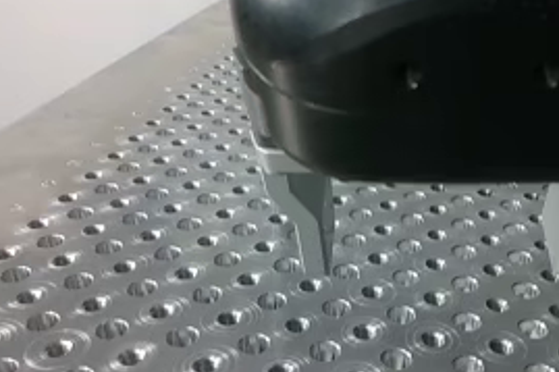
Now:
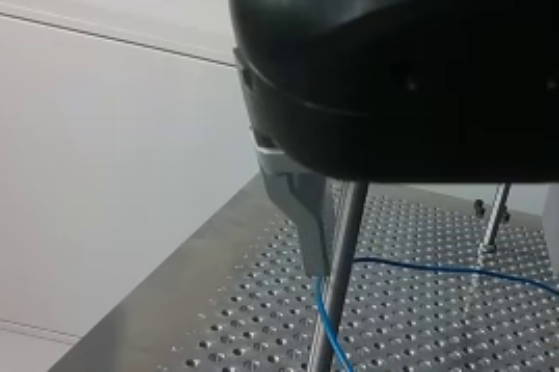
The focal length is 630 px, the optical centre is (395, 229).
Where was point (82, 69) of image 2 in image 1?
out of view
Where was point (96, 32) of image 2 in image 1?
out of view
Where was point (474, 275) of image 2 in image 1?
hidden
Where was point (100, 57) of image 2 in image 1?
out of view
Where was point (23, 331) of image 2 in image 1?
hidden
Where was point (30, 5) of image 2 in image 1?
out of view
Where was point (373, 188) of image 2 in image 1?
out of view
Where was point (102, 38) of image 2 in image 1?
out of view
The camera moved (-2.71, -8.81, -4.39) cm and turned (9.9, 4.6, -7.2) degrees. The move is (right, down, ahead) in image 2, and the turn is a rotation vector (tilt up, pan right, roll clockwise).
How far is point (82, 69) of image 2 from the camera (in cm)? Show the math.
In image 1: out of view, so can't triangulate
Estimated depth ~ 119.7 cm
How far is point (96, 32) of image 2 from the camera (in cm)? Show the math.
In image 1: out of view, so can't triangulate
Estimated depth ~ 117.5 cm
